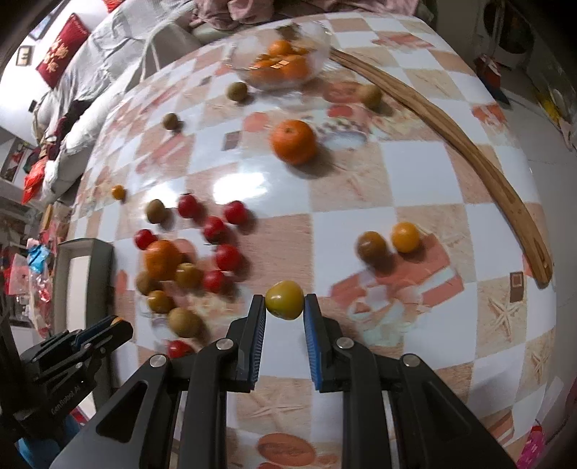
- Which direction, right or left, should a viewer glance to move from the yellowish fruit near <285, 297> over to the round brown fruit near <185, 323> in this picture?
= left
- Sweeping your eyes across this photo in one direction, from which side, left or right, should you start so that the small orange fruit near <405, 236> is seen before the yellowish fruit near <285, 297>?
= right
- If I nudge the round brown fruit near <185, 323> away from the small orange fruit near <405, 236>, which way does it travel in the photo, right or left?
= left
